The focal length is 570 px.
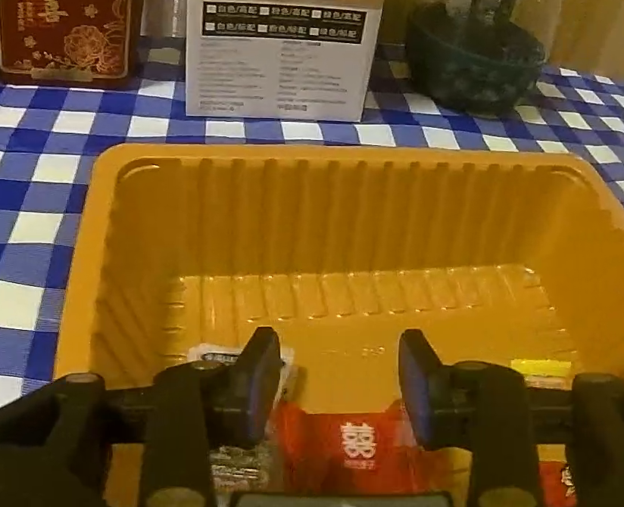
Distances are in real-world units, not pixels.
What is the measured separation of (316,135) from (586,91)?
0.349 meters

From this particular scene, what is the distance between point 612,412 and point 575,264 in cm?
24.2

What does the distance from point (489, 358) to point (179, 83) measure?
0.313 metres

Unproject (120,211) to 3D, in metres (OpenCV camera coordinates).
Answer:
(-0.086, -0.018, 0.243)

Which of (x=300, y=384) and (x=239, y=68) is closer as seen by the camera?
(x=300, y=384)

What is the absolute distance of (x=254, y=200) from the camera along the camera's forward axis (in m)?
0.279

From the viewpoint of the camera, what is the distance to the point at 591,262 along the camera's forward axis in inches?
11.29

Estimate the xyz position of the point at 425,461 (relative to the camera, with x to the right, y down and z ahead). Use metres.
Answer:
(0.044, 0.083, 0.212)

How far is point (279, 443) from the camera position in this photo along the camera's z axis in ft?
0.670

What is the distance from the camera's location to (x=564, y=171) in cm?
30.3

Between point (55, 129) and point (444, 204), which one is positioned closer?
point (444, 204)

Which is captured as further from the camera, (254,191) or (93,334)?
(254,191)

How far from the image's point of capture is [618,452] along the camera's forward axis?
0.219ft

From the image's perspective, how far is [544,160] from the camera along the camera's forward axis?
0.301m

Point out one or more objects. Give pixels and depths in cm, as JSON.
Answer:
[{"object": "yellow tray", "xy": [357, 179], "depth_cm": 28.3}, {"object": "box", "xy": [282, 58], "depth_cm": 37.7}]

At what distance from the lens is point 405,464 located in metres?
0.206

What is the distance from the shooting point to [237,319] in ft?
0.918

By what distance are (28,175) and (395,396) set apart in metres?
0.252
